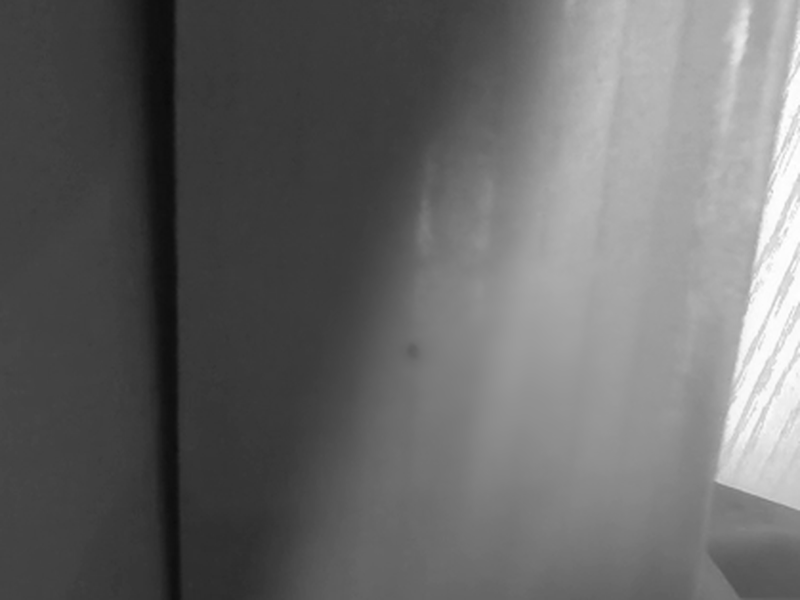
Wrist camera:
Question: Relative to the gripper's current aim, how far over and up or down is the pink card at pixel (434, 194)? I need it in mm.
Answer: right by 0mm and up by 52mm

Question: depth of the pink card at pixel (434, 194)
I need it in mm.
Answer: approximately 49mm

